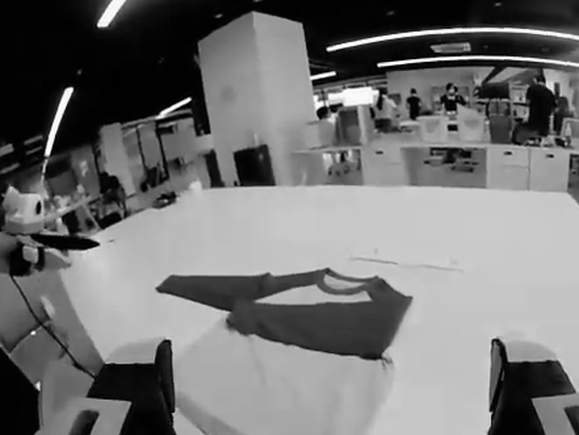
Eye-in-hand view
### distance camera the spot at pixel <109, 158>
5.438 m

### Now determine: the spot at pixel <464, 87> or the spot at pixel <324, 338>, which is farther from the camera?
the spot at pixel <464, 87>

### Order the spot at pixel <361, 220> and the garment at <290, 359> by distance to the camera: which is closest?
the garment at <290, 359>

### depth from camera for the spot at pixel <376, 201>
1.007 m

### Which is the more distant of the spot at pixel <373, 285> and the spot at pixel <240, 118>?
the spot at pixel <240, 118>

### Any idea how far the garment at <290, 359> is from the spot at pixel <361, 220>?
0.575 m

